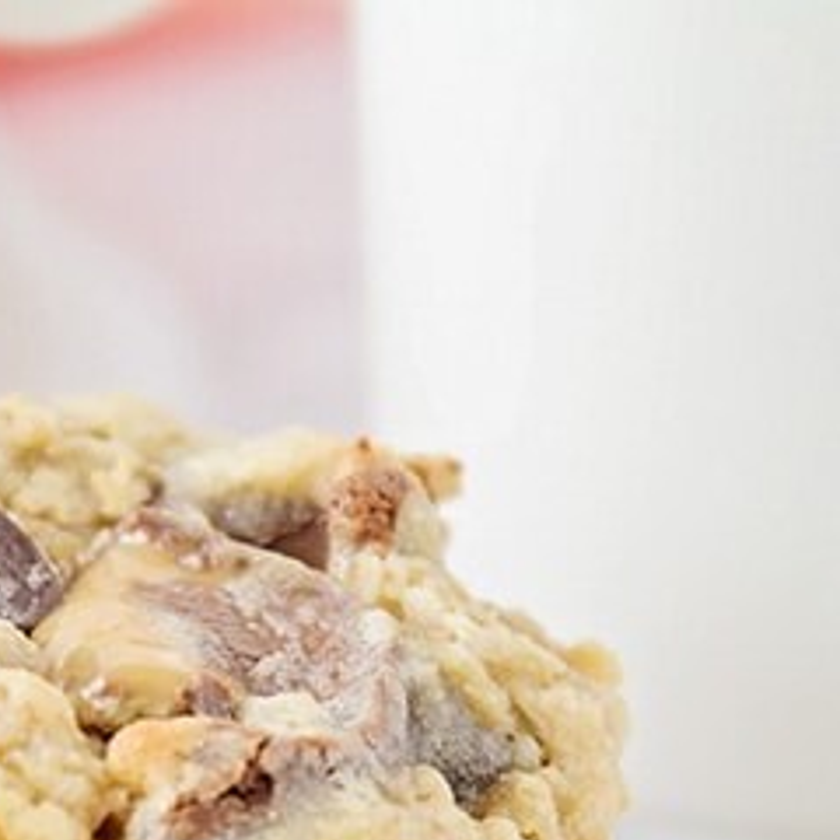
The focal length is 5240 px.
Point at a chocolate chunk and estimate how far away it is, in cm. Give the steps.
Position in the image: (278, 635)
Endpoints: (138, 593), (383, 663)
Size in pixels = sqrt((383 - 138)^2 + (663 - 593)^2) = 255 px
Real size: about 1.6 cm
Depth = focal length * real size / size in pixels = 5240 * 1.6 / 255 = 32.9 cm
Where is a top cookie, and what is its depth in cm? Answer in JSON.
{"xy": [78, 673], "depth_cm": 31.5}
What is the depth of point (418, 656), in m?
0.32
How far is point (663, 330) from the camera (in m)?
0.38
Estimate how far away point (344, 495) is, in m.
0.34
